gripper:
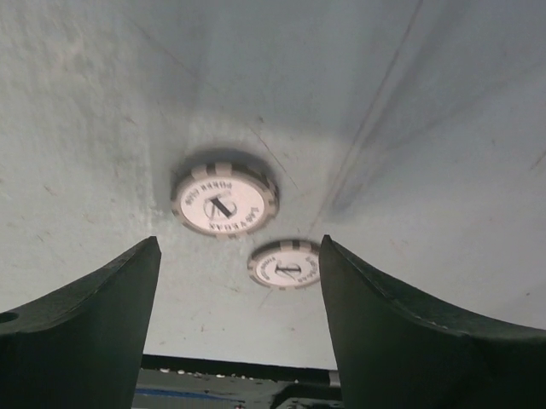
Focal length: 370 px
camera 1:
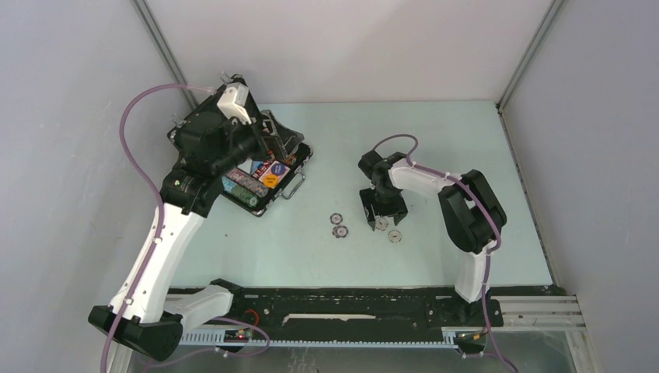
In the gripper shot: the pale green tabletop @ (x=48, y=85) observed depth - 10.4 cm.
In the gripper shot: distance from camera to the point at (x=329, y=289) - 13.5 cm.
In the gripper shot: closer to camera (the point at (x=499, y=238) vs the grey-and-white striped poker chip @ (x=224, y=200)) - The grey-and-white striped poker chip @ (x=224, y=200).
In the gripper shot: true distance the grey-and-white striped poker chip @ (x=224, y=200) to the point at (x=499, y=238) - 12.6 cm.
